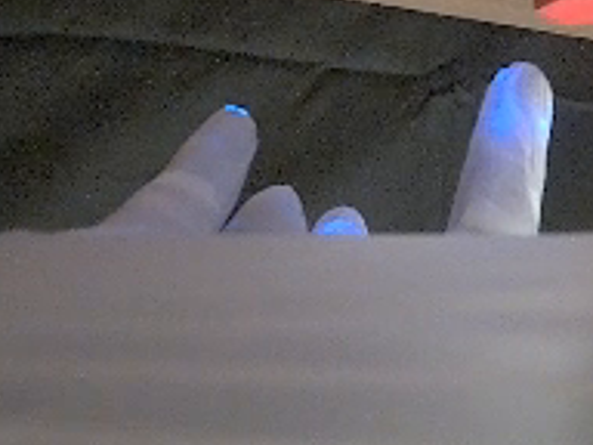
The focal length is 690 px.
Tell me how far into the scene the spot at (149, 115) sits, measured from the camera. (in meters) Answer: 0.502 meters
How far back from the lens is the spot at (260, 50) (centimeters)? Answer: 52.5 centimeters
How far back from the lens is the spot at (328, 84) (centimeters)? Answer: 54.6 centimeters
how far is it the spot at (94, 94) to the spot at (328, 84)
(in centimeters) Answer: 17.2 centimeters
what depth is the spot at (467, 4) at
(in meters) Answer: 0.553 meters
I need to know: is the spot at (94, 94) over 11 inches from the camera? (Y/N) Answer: Y
